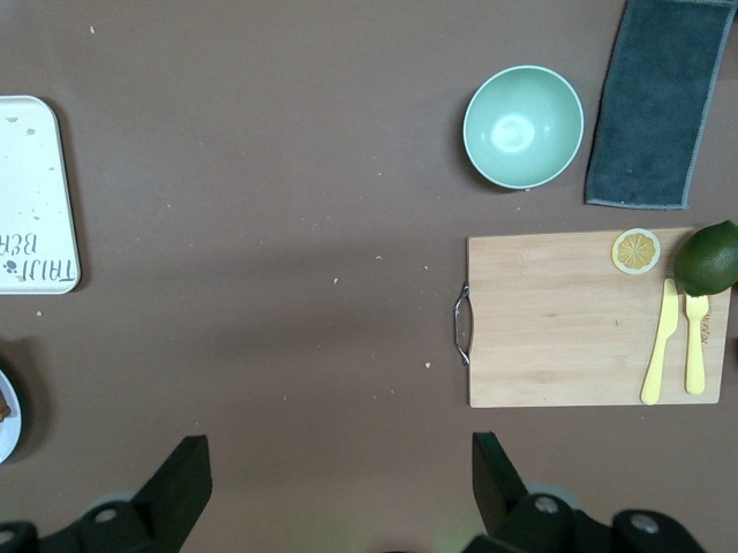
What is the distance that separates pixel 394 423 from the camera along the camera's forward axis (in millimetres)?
641

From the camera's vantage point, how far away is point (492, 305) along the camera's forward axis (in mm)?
585

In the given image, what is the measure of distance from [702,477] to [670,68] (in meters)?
0.547

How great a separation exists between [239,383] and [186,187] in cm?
28.5

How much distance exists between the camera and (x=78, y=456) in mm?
692

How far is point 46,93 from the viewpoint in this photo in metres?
0.583

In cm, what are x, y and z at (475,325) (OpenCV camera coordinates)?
(13.8, 6.3, 59.3)

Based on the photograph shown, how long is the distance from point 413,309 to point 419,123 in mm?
240

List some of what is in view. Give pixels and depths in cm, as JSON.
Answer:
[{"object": "cutting board", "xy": [577, 317], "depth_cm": 57.9}]

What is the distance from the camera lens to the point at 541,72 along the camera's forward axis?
49.0 cm

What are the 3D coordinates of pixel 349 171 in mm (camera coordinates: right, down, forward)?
(-28, -138, 574)

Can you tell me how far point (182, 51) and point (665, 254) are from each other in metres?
0.661

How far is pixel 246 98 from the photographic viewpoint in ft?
1.853

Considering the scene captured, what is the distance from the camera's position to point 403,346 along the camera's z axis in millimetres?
617

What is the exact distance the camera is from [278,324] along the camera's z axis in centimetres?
62.3

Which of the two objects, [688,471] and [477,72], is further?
[688,471]

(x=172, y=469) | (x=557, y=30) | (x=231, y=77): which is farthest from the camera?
(x=231, y=77)

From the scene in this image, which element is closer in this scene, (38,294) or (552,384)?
(552,384)
